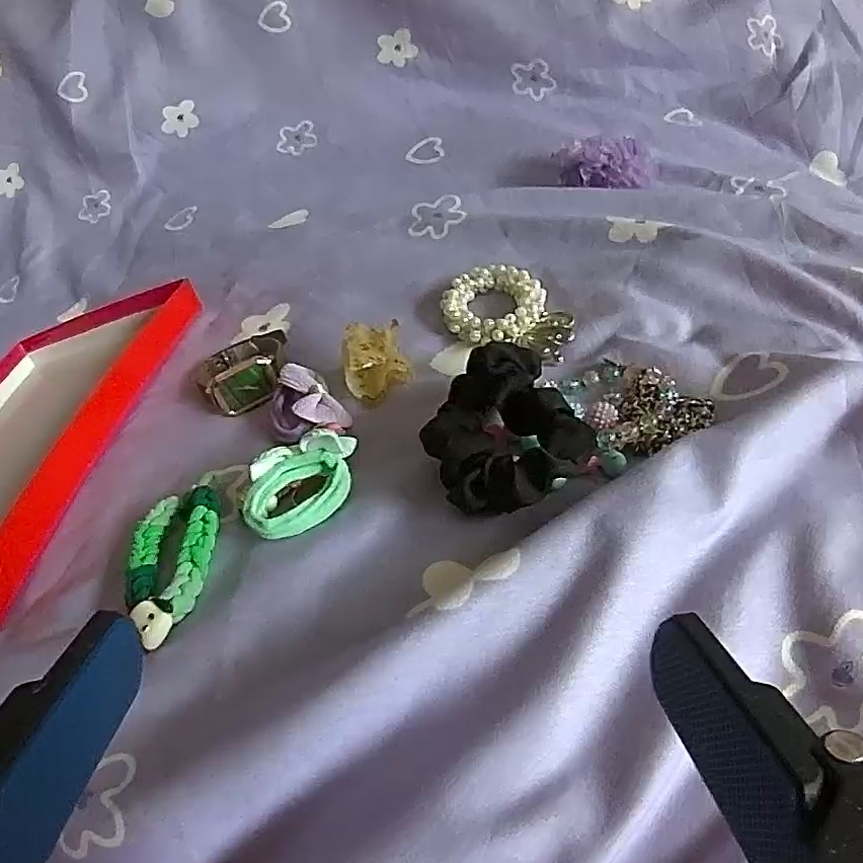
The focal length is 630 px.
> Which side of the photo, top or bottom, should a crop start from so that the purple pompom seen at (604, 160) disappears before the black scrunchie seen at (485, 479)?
top
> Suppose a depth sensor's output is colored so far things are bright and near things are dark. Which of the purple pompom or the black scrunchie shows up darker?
the black scrunchie
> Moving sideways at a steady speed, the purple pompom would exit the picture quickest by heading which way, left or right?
right
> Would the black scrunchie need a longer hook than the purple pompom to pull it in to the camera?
no
